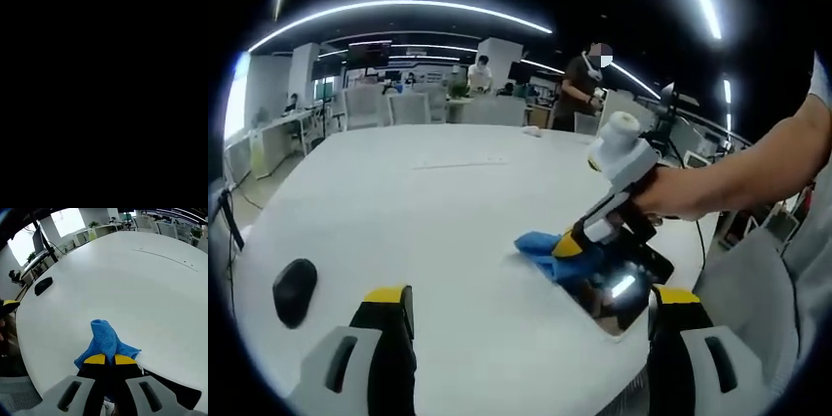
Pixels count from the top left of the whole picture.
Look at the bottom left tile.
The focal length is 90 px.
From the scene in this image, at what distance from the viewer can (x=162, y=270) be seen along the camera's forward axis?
0.216 meters

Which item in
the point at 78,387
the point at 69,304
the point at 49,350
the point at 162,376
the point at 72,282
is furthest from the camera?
the point at 72,282

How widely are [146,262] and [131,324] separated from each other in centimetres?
23.6

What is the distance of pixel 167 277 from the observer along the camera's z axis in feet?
0.647

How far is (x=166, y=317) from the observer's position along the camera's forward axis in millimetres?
143

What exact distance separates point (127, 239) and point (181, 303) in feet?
1.840

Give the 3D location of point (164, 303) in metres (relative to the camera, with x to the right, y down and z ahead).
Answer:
(0.126, -0.018, 0.159)

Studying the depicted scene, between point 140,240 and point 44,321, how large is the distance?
2.227 ft

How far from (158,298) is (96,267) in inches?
9.09

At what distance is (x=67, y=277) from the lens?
315mm

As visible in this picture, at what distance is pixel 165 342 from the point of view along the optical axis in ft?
0.395

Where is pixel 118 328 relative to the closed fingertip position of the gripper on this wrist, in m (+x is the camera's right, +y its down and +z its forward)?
(0.014, -0.028, 0.029)

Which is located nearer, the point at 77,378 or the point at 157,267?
the point at 77,378

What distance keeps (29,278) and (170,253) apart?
244.8 cm

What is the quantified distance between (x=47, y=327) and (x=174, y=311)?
0.964 feet

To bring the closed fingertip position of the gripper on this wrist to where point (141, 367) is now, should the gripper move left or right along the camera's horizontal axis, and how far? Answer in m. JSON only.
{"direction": "right", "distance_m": 0.045}

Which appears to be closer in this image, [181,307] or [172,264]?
[181,307]

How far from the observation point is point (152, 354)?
117 mm

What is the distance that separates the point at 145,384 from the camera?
0.044 m

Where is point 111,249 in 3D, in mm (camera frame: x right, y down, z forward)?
(40, -320, 382)

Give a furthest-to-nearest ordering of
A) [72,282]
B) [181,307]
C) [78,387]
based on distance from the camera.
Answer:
[72,282]
[181,307]
[78,387]

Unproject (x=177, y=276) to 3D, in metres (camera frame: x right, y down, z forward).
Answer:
(0.221, -0.107, 0.190)

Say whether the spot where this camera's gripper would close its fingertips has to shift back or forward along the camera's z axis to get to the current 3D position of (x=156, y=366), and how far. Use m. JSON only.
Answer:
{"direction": "back", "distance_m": 0.023}

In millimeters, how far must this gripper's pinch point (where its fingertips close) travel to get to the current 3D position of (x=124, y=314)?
73

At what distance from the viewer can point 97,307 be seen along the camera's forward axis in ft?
0.631

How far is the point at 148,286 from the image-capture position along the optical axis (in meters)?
0.192

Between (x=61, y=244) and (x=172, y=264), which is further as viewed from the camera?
(x=61, y=244)
